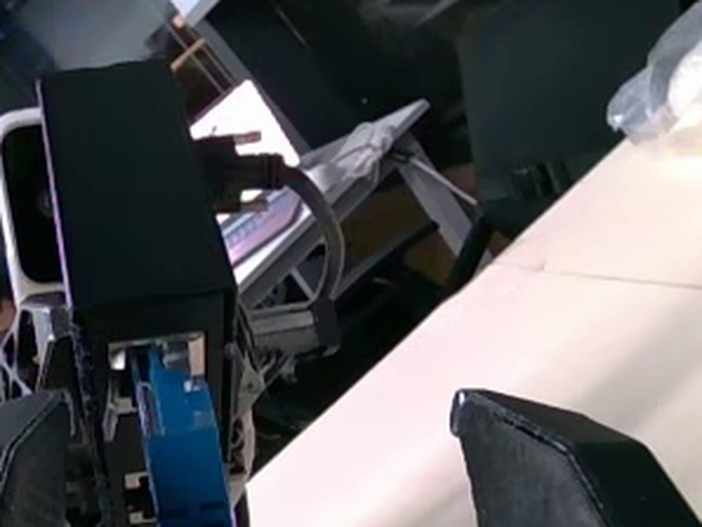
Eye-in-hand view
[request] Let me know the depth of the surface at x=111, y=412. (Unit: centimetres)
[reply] 17
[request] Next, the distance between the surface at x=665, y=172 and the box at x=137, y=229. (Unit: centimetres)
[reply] 54
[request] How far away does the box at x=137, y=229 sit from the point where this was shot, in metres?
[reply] 0.17
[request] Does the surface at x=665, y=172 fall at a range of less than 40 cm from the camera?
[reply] No.
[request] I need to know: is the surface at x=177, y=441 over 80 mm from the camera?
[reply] Yes.
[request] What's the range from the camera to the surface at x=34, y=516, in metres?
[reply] 0.08
